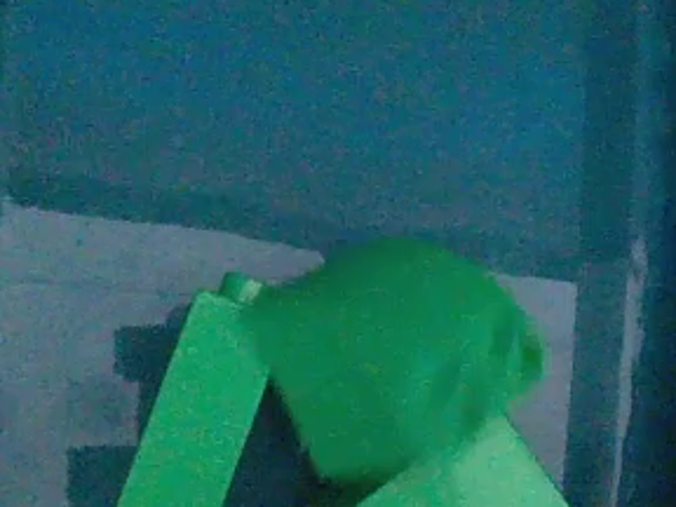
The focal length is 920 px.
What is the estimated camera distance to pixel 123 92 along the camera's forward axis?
7.19 inches

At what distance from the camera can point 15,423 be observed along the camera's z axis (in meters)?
0.174

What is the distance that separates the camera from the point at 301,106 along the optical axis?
187mm

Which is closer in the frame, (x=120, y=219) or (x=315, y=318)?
(x=315, y=318)

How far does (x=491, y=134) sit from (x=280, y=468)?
0.265ft

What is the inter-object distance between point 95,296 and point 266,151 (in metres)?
0.043

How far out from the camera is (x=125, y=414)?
17.7 centimetres

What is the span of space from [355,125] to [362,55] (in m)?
0.014

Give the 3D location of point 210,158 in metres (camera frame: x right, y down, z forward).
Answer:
(-0.024, -0.018, 0.184)

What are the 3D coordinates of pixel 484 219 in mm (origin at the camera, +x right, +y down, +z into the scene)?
(31, -7, 190)

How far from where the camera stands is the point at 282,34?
188mm

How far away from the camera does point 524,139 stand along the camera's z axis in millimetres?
193

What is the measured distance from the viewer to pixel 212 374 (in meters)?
0.149

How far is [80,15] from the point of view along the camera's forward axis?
0.183 meters

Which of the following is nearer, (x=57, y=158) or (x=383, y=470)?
(x=383, y=470)

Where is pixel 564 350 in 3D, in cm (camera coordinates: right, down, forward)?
(4.8, 2.0, 18.9)

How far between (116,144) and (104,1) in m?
0.027

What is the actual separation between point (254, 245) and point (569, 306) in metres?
0.066

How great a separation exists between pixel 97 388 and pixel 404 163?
74 mm

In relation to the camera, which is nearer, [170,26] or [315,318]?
[315,318]

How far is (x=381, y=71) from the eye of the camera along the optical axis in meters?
0.190
